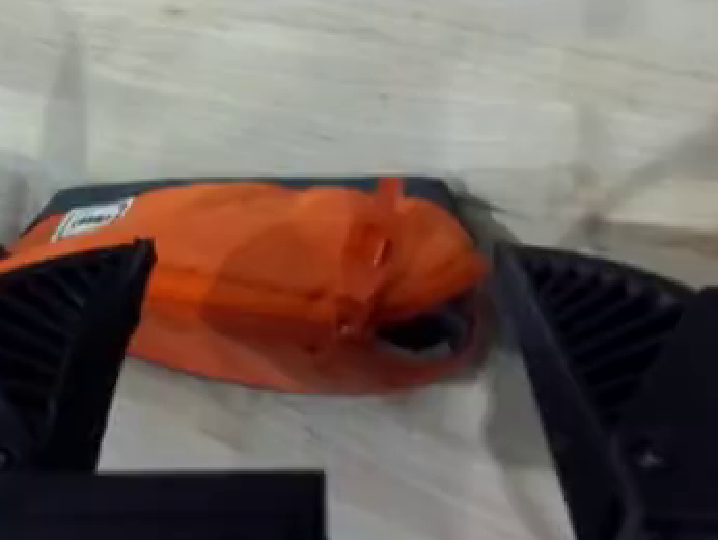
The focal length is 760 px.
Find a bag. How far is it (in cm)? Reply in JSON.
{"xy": [264, 295], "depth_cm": 24.9}
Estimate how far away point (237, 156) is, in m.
0.358
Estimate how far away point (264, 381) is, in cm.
29.4
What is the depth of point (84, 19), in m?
0.404
